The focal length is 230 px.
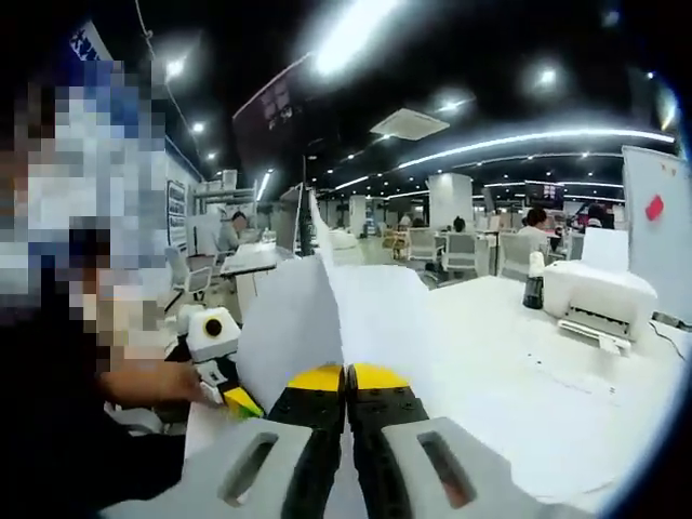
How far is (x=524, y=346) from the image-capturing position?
0.37m

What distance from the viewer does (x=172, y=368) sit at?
25.3cm

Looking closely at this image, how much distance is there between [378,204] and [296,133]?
4546 millimetres

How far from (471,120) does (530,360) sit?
12.448 ft

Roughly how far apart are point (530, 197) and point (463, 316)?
268.8cm

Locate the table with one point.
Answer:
(519, 411)

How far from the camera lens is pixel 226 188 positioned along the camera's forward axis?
406.3 centimetres

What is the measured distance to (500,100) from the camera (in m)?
1.95

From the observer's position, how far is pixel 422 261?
3531 mm

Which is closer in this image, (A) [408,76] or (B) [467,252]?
(A) [408,76]

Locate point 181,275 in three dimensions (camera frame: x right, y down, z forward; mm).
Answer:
(-1840, 138, 2043)

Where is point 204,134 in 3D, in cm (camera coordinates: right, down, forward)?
(-233.6, -211.4, 277.1)

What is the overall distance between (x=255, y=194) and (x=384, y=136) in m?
2.80

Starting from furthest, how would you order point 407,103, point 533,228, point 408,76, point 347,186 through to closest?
point 347,186, point 407,103, point 408,76, point 533,228

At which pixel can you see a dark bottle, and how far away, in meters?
(533, 281), 0.544 meters

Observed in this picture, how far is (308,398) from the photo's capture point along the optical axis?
3.03 inches

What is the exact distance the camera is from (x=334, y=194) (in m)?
4.87

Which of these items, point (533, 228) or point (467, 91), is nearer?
point (533, 228)

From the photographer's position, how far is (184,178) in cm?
316.9

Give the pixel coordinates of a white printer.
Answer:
[600, 303]
